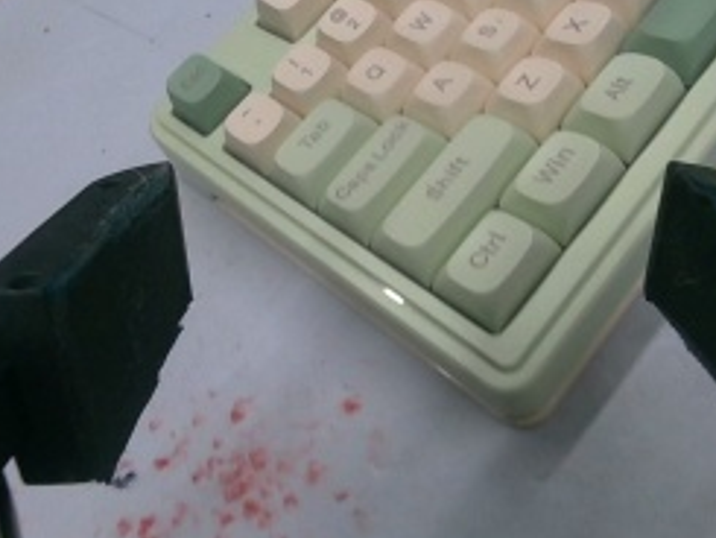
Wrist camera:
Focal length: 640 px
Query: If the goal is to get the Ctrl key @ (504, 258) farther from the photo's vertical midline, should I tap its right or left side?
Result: left
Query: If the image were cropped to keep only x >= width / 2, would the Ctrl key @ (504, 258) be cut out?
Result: no
